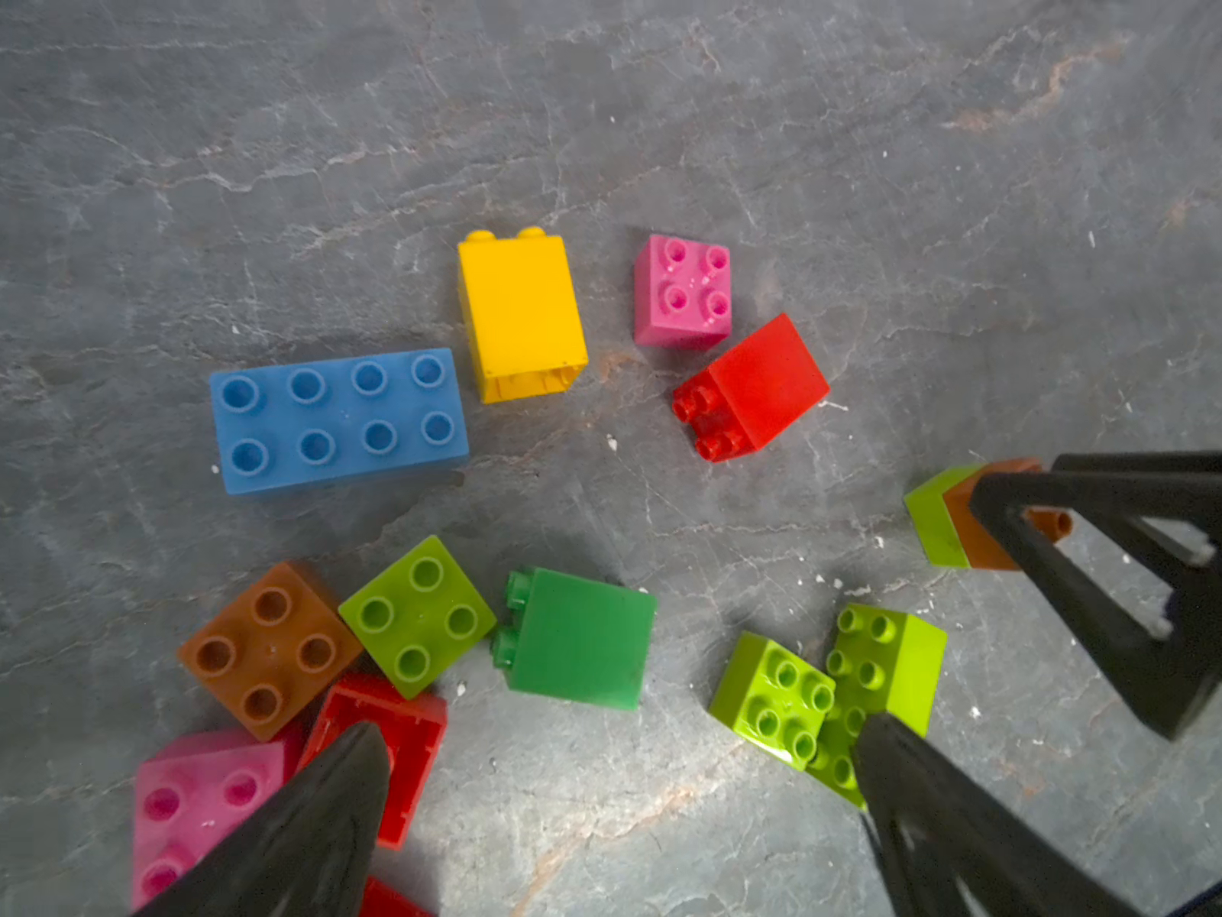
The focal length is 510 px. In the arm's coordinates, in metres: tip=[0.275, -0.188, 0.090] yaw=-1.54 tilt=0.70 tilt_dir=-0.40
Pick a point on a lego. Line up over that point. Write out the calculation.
Lego: at (571, 651)
Spot straight below the gripper: (554, 683)
Gap right in the image ≈ 0.005 m
Gap up in the image ≈ 0.008 m
Image right, in the arm's axes = (cos(yaw), sin(yaw)) = (cos(-1.54), sin(-1.54)) = (0.031, -1.000)
Image up, in the arm's axes = (-sin(yaw), cos(yaw)) = (1.000, 0.031)
Move = gap right × image right + gap up × image up = 0.005 × (0.031, -1.000) + 0.008 × (1.000, 0.031) = (0.008, -0.005) m
New position = tip + move = (0.275, -0.188) + (0.008, -0.005) = (0.283, -0.193) m
Length of the move = √(0.008² + (-0.005)²) = 0.009 m
Already lined up (within 0.02 m)? 0.009 < 0.02, so yes
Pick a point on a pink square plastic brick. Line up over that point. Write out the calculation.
Pink square plastic brick: at (683, 272)
Spot straight below the gripper: (554, 683)
Gap right in the image ≈ 0.047 m
Gap up in the image ≈ 0.128 m
Image right, in the arm's axes = (cos(yaw), sin(yaw)) = (cos(-1.54), sin(-1.54)) = (0.031, -1.000)
Image up, in the arm's axes = (-sin(yaw), cos(yaw)) = (1.000, 0.031)
Move = gap right × image right + gap up × image up = 0.047 × (0.031, -1.000) + 0.128 × (1.000, 0.031) = (0.129, -0.043) m
New position = tip + move = (0.275, -0.188) + (0.129, -0.043) = (0.404, -0.231) m
Length of the move = √(0.129² + (-0.043)²) = 0.136 m
Already lined up (within 0.02 m)? 0.136 ≥ 0.02, so no
